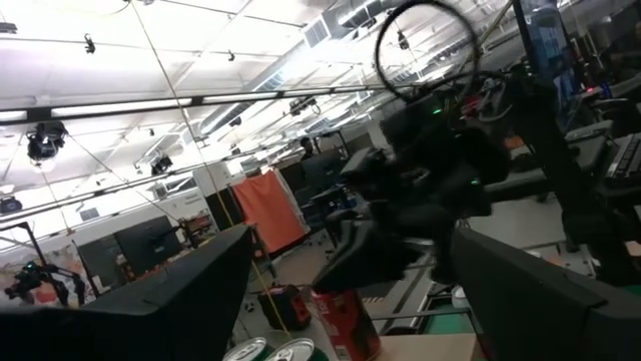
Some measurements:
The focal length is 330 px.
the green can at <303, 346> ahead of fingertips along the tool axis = 127 millimetres
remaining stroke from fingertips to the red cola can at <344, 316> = 244 millimetres
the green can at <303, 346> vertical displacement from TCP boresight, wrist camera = Down: 182 millimetres
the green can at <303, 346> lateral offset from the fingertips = Left: 28 millimetres
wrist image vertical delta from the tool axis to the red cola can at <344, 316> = Down: 254 millimetres
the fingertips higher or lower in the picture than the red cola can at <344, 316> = Higher
